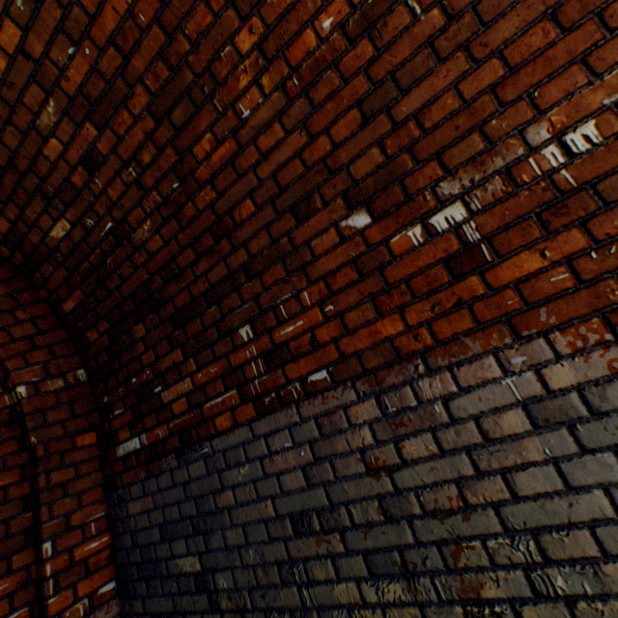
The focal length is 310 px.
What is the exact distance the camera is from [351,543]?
4.21 ft

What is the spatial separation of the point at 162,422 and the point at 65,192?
5.03ft

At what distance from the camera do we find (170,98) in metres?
1.52

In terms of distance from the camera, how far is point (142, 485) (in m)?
2.00

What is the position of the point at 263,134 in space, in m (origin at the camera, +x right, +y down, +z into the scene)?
(-0.22, -0.82, 1.45)

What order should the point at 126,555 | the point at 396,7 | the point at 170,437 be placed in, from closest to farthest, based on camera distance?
the point at 396,7 → the point at 170,437 → the point at 126,555

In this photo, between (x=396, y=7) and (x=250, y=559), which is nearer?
(x=396, y=7)

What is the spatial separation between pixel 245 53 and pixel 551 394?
1.79 meters

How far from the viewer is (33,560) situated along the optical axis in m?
1.84

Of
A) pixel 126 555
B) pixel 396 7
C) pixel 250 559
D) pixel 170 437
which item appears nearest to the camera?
pixel 396 7

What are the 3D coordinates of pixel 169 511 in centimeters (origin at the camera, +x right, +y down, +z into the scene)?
(-84, 122, 186)

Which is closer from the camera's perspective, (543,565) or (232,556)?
(543,565)

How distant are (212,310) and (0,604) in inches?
76.9

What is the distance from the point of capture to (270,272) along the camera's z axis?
154cm

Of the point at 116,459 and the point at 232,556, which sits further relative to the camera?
the point at 116,459

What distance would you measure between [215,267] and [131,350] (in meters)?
0.93

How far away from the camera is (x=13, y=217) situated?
2053mm

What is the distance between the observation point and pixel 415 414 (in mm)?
1190

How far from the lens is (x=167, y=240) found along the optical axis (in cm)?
180

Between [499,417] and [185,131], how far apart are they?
1.86 metres

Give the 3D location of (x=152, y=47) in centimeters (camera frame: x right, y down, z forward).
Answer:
(-73, -121, 143)

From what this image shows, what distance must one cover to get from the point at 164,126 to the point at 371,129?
1059 millimetres

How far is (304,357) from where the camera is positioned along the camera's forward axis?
4.75 feet
